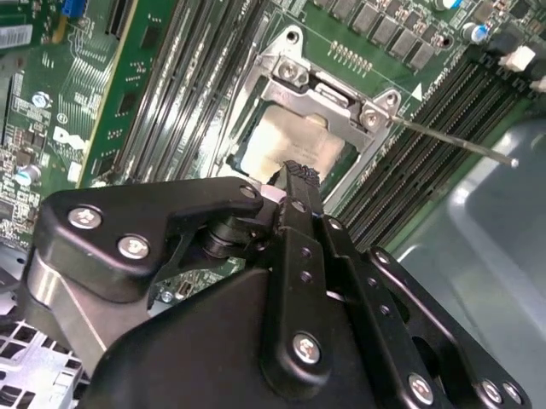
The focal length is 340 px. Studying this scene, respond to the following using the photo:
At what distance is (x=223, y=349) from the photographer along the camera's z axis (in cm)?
6.1

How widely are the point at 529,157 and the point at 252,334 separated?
166 millimetres

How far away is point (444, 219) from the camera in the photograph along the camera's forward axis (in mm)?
189

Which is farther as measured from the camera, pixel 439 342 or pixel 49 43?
pixel 49 43

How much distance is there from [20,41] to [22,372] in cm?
20.9

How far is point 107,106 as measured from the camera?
134 millimetres

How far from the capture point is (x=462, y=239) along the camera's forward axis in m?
0.17

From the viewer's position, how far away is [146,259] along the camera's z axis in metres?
0.07

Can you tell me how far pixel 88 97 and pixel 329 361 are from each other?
0.536 ft

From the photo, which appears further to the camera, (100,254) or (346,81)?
(346,81)

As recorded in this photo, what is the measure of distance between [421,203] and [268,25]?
4.93 inches

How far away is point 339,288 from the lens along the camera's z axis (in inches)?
3.84

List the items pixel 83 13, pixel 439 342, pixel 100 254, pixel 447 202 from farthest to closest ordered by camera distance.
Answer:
1. pixel 447 202
2. pixel 83 13
3. pixel 439 342
4. pixel 100 254

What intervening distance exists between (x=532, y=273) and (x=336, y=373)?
0.12 metres

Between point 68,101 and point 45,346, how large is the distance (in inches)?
7.04

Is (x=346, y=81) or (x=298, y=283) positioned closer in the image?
(x=298, y=283)

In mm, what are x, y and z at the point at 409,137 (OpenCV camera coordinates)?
(70, -33, 172)

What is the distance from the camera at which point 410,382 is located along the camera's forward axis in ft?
0.21

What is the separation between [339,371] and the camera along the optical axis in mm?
69

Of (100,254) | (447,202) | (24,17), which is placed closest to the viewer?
(100,254)

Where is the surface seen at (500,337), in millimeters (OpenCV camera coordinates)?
(93, 55, 135)

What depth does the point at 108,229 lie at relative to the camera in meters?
0.07

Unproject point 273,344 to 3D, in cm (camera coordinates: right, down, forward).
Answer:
(0.0, 2.6, 6.1)
